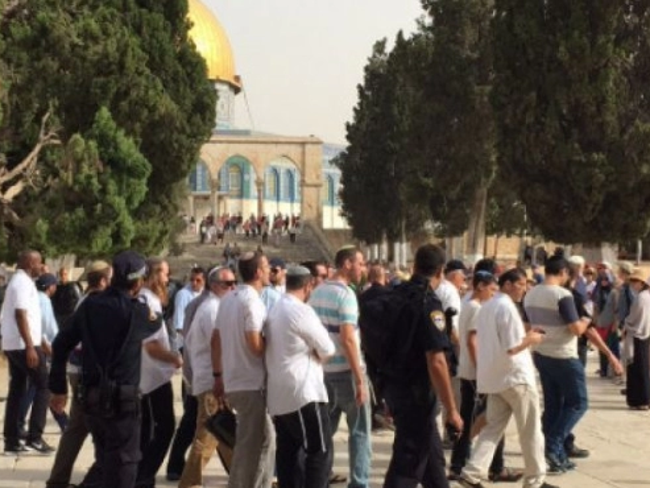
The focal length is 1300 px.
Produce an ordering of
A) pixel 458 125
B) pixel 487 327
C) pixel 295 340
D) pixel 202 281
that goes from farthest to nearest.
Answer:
pixel 458 125, pixel 202 281, pixel 487 327, pixel 295 340

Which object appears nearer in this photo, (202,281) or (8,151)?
(202,281)

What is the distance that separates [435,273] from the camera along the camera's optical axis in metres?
7.03

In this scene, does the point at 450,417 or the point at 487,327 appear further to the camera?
the point at 487,327

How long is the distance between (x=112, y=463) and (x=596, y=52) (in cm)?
2035

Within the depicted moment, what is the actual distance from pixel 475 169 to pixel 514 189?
463 cm

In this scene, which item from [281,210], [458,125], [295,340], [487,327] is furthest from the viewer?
[281,210]

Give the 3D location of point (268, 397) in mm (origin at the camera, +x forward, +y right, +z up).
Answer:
(6975, -304, -825)

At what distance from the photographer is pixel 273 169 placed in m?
78.8

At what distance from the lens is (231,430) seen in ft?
24.3

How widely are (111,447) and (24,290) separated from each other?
9.96ft

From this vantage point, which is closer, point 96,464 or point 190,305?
point 96,464

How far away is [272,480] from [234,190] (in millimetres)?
68405

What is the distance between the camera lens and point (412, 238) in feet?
142

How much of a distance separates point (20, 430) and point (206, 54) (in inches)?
2083

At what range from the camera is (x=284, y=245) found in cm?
5457

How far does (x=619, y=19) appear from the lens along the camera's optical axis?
26078 millimetres

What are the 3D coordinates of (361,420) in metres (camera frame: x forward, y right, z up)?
(7.82, 0.22, -1.06)

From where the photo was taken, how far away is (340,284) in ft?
25.7

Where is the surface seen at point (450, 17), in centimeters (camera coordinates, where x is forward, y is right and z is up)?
(3249, 312, 564)

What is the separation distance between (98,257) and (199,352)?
1471 cm

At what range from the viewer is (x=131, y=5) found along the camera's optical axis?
20763mm

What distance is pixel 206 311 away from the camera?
797 cm
